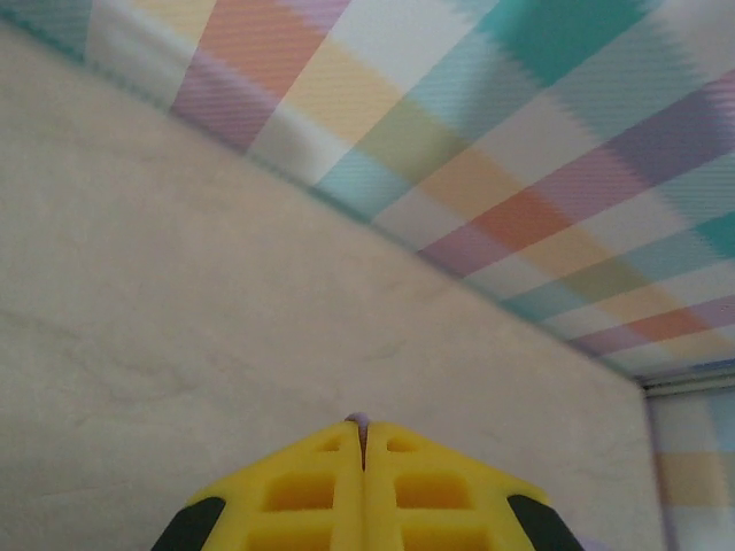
[INFO] relative depth the spot at (x=693, y=140) wrt the spot at (x=433, y=472) (inches): 13.2
[INFO] the spot at (x=153, y=331) depth (inches): 14.9
[INFO] the spot at (x=107, y=299) depth from viewpoint (inches): 14.4
